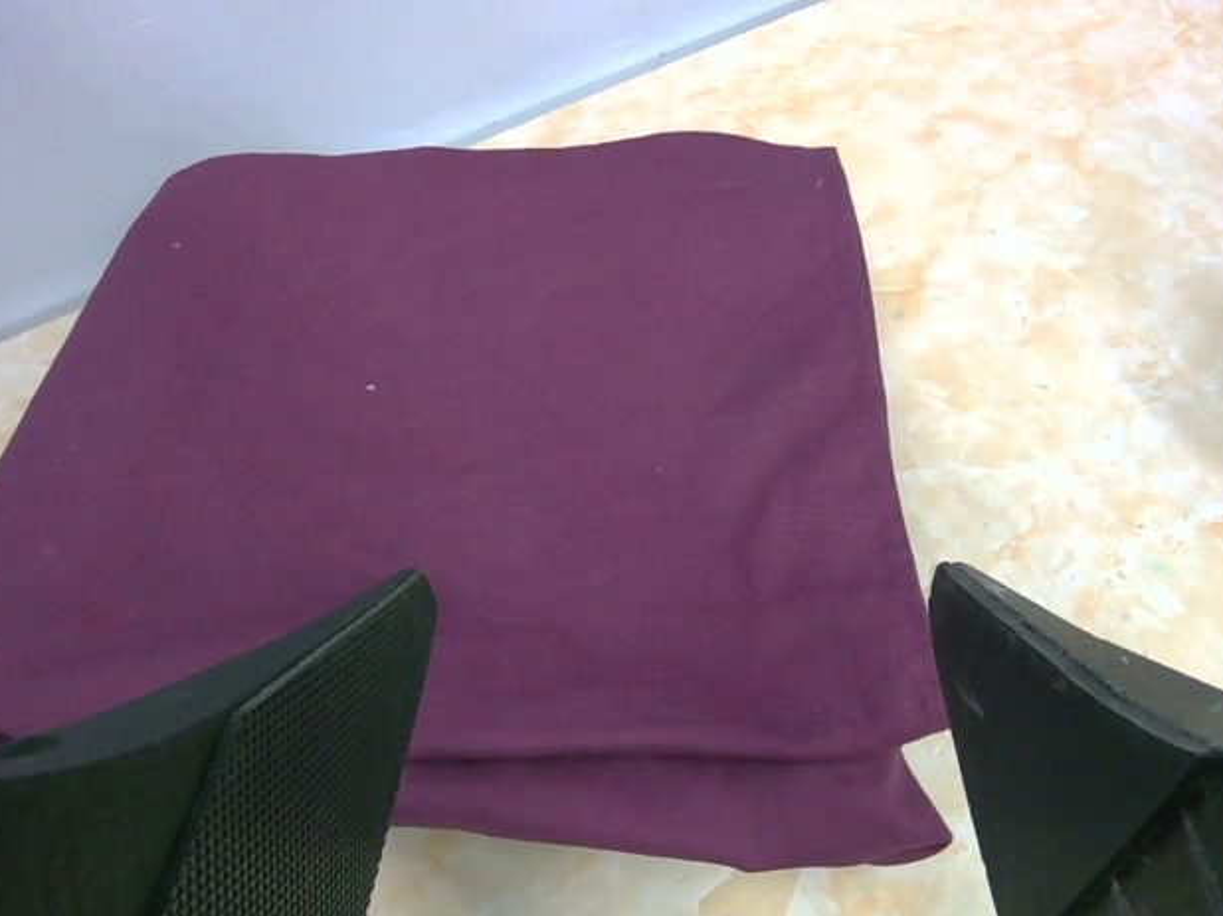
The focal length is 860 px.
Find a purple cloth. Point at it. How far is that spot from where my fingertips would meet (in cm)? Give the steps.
Where the fingertips would meet: at (681, 586), depth ≈ 14.9 cm
Purple cloth: at (489, 366), depth ≈ 37.9 cm
Ahead = object depth − fingertip depth = 37.9 − 14.9 = 23.0 cm
Right of the fingertips ≈ -8.5 cm
Down from the fingertips ≈ -6.7 cm
Straight-line distance = √(ahead² + right² + down²) = √(23.0² + (-8.5)² + (-6.7)²) = 25.4 cm
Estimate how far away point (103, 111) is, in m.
0.460
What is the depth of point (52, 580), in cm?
31.6
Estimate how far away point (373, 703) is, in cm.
11.9
